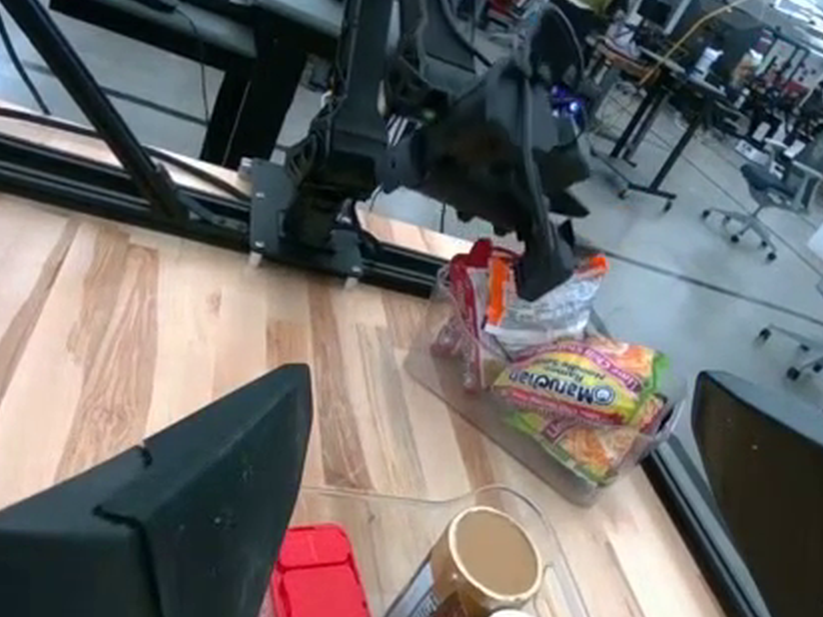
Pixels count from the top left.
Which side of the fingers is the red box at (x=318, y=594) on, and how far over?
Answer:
74 mm to the left.
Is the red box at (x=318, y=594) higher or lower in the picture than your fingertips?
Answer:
Lower.
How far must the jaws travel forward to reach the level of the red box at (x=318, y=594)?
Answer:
153 mm.
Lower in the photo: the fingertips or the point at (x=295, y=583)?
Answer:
The point at (x=295, y=583).
